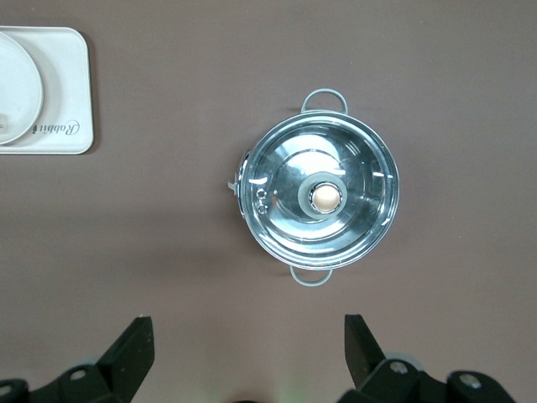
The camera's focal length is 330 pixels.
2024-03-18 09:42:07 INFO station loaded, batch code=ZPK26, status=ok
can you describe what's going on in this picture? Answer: a shiny round pot with a see-through cover and two loop handles sits on a plain brownish-grey surface, seen from above. part of a white, rounded-corner object with a round white top shows at the left edge. two black gripper fingers reach in from the bottom.
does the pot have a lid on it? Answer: yes, it does
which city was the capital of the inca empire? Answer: cusco
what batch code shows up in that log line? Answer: ZPK26
width of the steel pot at <319, 196>? Answer: 23.9 cm
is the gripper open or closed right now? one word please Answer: open
